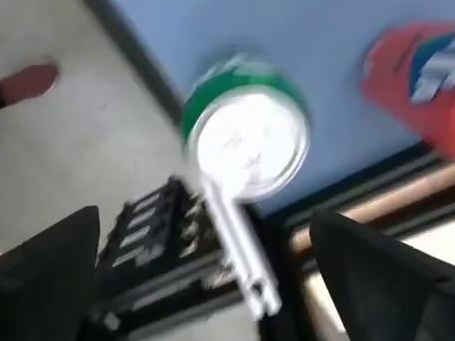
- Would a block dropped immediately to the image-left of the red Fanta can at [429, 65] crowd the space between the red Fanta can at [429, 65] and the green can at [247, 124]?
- Yes.
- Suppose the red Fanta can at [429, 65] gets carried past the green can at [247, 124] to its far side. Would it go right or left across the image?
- Left.
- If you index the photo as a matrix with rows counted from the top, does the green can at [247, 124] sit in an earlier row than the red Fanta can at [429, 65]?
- No.
